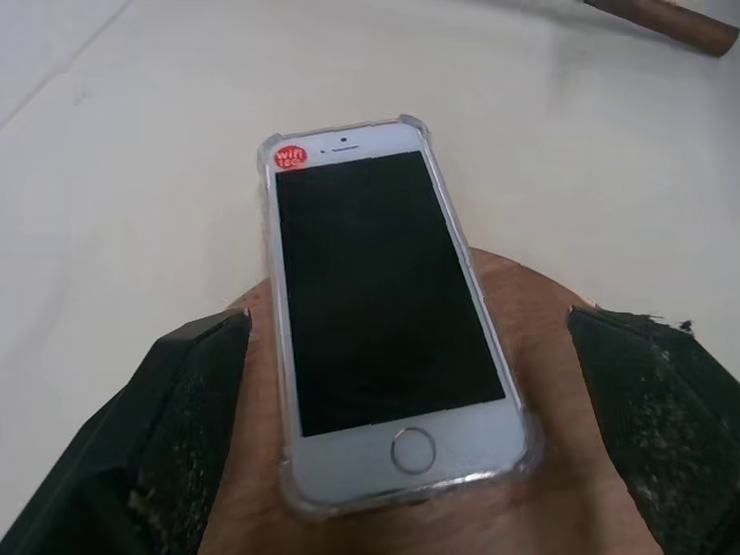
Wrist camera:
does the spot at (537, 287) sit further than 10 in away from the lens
No
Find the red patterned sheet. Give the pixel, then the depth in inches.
No red patterned sheet in view
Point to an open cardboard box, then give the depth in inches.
Not in the image
